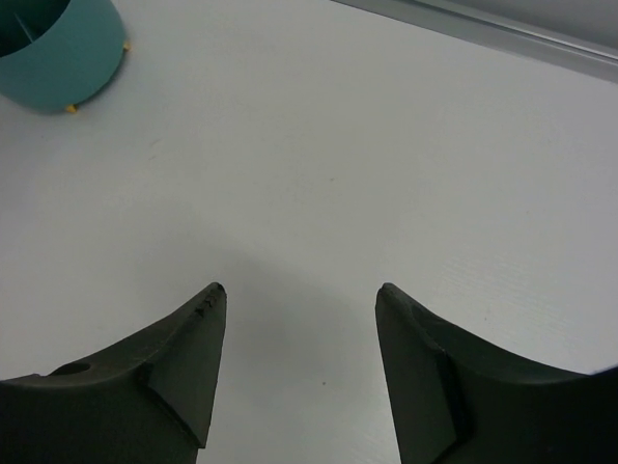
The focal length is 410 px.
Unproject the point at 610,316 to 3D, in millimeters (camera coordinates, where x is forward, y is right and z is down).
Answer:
(313, 232, 65)

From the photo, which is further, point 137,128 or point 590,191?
point 137,128

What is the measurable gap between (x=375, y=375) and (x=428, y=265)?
0.10 meters

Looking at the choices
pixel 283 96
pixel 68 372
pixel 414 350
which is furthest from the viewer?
pixel 283 96

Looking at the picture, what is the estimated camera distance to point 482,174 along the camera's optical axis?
35.4 cm

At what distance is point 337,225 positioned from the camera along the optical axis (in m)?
0.36

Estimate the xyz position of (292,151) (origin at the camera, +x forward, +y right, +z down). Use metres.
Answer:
(0.380, -0.015, -0.075)

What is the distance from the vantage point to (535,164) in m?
0.35

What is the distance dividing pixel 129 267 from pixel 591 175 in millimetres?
411

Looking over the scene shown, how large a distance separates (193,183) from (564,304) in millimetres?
332

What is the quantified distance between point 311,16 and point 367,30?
6.2 centimetres

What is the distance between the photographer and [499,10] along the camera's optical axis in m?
0.42

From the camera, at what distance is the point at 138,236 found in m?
0.37

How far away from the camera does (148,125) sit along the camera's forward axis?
0.40 m

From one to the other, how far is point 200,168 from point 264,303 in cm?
14.3

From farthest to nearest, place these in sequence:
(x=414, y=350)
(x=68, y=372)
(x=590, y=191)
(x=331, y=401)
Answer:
(x=590, y=191)
(x=331, y=401)
(x=414, y=350)
(x=68, y=372)

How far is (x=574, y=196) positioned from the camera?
34.1 cm

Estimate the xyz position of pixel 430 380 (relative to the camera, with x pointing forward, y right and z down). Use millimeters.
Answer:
(86, 26, 31)

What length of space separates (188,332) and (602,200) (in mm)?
366

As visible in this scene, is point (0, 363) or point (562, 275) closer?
point (562, 275)

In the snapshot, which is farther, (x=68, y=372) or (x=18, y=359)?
(x=18, y=359)

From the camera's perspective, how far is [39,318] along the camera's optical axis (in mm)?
361

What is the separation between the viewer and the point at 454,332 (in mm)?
97
